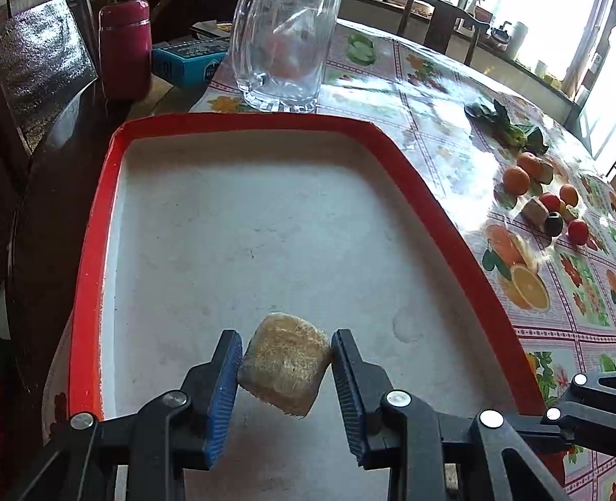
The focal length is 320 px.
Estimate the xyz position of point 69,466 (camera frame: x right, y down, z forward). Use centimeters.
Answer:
(-5.4, 5.0, 4.4)

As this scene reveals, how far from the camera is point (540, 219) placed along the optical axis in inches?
10.65

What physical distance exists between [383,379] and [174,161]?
0.195 meters

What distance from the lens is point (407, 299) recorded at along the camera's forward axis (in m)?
0.179

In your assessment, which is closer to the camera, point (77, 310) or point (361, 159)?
point (77, 310)

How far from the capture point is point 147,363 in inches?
4.84

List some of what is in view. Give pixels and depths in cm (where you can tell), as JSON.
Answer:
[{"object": "maroon flask", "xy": [124, 50], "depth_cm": 27.5}, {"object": "flowered tablecloth", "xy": [584, 290]}, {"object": "blue box", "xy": [188, 61], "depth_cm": 27.7}, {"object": "wooden chair", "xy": [18, 58]}, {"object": "glass mug", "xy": [283, 37]}]

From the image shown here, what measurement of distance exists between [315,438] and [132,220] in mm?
157

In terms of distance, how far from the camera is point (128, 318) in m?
0.133

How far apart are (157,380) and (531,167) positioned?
0.461 meters

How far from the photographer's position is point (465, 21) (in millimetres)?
1142

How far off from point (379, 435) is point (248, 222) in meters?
0.146

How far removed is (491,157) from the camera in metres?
0.355

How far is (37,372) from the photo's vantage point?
12.4 cm

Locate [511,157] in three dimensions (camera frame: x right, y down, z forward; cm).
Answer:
(30.3, -13.6, 38.3)

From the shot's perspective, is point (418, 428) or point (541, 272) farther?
point (541, 272)

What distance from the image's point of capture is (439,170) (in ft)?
0.955

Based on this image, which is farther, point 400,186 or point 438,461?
point 400,186
